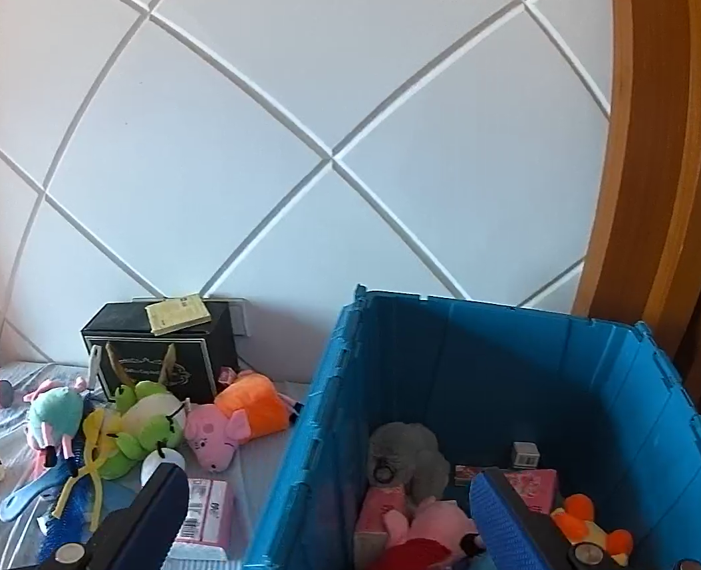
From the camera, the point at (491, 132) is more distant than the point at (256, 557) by 39 cm.
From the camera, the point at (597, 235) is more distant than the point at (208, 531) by 12 cm.
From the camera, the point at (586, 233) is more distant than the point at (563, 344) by 16 cm.
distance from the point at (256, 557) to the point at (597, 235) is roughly 63 cm
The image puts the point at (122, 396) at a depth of 60 cm.
